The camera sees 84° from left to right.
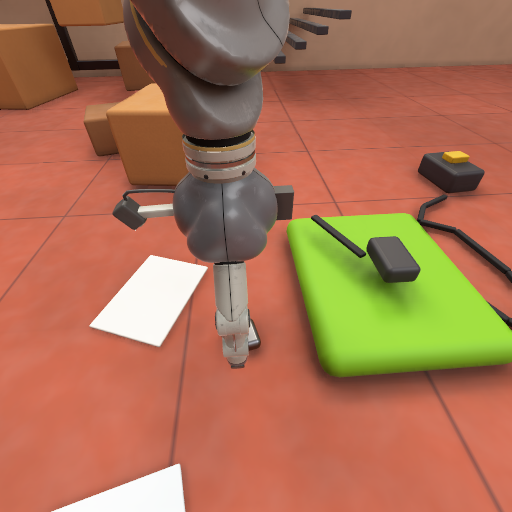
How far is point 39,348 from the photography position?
1.409 ft

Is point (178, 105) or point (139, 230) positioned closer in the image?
point (178, 105)

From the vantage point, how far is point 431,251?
1.663 feet

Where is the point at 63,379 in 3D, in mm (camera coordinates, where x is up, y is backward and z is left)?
(-172, -393, 269)

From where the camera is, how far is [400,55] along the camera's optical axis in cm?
212.0

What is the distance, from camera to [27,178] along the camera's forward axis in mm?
857

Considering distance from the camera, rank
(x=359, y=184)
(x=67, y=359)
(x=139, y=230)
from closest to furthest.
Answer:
(x=67, y=359), (x=139, y=230), (x=359, y=184)

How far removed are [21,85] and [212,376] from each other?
1.773 m

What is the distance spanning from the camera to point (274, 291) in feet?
1.665

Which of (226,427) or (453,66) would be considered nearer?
(226,427)

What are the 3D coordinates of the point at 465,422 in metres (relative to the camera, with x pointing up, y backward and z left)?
(-0.205, -0.346, -0.257)

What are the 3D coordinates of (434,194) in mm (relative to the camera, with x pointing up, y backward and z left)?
(164, -752, -477)

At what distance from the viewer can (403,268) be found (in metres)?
0.392

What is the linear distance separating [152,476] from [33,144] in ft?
4.094

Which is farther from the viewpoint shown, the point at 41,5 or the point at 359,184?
the point at 41,5

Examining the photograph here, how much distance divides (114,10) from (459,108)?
5.671 ft

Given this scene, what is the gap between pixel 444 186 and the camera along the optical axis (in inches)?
29.54

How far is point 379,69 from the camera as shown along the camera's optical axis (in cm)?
213.1

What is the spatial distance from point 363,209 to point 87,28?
2.313 metres

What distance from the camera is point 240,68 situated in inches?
6.44

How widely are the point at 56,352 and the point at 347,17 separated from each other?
5.066 ft

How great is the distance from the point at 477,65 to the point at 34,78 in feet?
9.899

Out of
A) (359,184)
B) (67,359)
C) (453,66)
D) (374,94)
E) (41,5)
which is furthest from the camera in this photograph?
(453,66)
